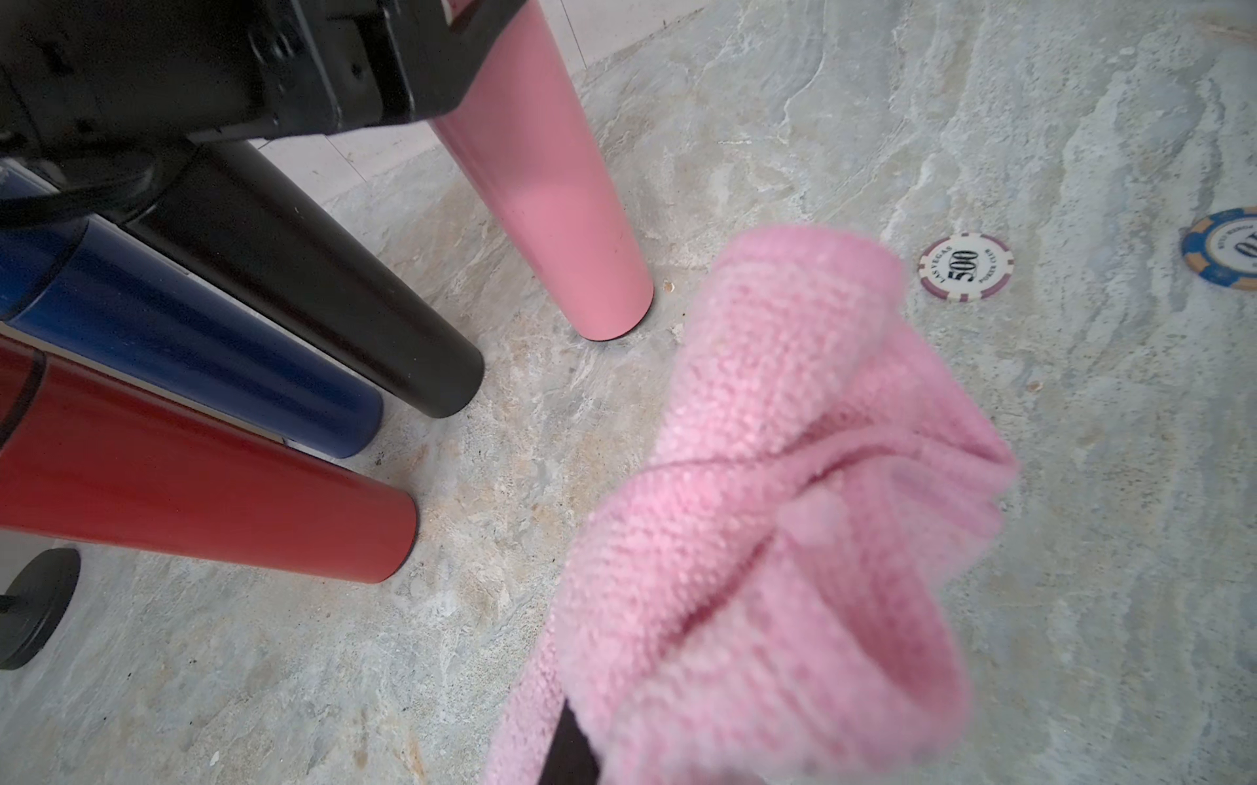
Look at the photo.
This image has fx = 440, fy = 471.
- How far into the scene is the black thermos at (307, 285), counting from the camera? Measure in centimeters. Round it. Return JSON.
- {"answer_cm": 24}
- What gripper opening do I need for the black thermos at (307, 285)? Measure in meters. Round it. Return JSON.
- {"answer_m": 0.06}
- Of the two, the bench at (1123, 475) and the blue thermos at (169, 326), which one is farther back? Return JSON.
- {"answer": "blue thermos"}
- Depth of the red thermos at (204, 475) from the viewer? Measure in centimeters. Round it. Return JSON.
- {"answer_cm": 21}
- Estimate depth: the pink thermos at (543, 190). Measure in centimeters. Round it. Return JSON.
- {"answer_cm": 21}
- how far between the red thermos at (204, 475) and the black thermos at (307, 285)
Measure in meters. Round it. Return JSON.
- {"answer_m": 0.10}
